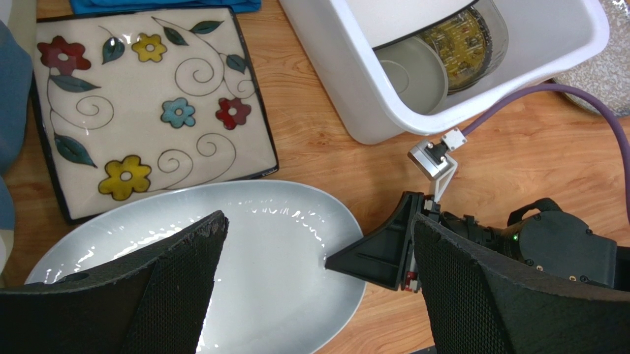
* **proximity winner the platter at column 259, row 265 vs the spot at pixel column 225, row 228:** spot at pixel column 225, row 228
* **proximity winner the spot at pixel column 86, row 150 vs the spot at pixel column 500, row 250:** spot at pixel column 500, row 250
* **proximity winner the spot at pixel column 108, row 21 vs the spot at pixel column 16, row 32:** spot at pixel column 16, row 32
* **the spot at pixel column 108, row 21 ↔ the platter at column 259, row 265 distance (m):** 0.312
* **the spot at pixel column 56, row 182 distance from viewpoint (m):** 0.299
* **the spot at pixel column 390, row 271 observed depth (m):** 0.322
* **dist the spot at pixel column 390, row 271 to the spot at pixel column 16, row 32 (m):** 0.394
